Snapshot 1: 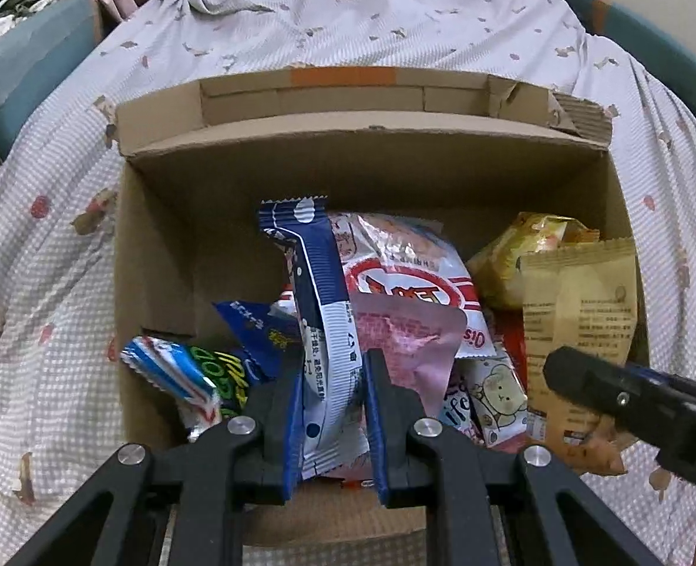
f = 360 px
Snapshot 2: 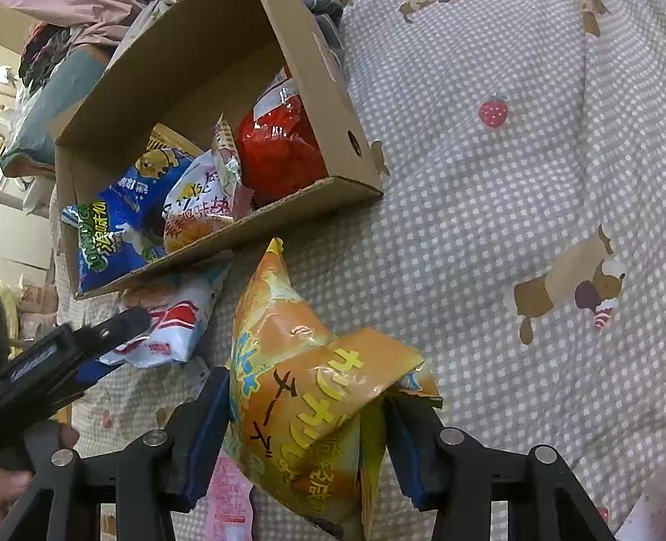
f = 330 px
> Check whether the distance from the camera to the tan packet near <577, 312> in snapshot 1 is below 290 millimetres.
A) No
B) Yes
B)
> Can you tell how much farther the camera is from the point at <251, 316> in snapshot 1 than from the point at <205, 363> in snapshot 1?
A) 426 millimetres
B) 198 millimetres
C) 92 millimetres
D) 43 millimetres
D)
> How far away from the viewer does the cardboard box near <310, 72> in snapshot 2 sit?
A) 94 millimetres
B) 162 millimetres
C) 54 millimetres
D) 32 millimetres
B)
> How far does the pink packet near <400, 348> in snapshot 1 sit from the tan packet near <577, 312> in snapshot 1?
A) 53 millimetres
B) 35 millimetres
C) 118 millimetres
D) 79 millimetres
D)
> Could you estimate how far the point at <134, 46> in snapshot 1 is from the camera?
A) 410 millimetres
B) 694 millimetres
A)
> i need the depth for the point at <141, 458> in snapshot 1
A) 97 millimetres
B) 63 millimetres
B)
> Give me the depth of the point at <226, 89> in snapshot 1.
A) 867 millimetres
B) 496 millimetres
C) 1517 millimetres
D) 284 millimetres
D)
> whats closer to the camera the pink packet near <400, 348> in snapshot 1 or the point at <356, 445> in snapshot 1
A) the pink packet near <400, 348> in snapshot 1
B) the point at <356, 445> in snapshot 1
B)
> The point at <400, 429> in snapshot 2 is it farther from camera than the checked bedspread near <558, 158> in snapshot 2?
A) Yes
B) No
B)
